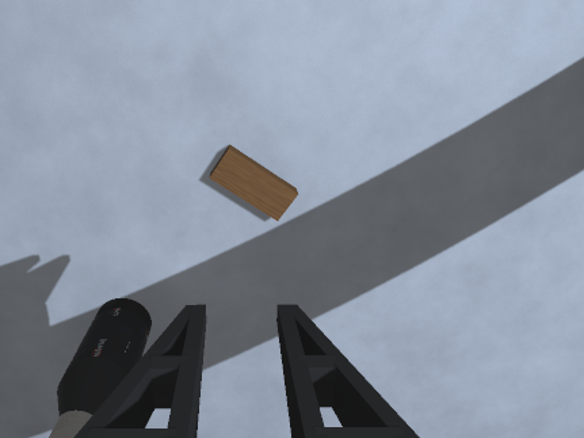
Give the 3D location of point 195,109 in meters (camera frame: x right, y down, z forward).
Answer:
(-0.073, -0.083, 0.299)

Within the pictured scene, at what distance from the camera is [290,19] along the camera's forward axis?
0.285m

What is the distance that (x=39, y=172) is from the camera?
302 mm

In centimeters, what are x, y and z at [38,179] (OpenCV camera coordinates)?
(-20.3, -3.2, 30.3)

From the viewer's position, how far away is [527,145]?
1.128 ft

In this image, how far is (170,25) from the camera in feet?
0.903

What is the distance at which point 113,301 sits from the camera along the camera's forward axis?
0.348m

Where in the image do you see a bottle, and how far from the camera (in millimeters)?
(99, 366), 277 millimeters

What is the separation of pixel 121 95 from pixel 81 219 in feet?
0.354

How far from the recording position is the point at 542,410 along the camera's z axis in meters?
0.458

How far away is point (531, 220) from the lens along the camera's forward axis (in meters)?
0.370

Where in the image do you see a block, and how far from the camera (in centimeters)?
(254,183), 31.2 centimeters

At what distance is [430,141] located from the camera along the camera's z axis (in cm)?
33.3
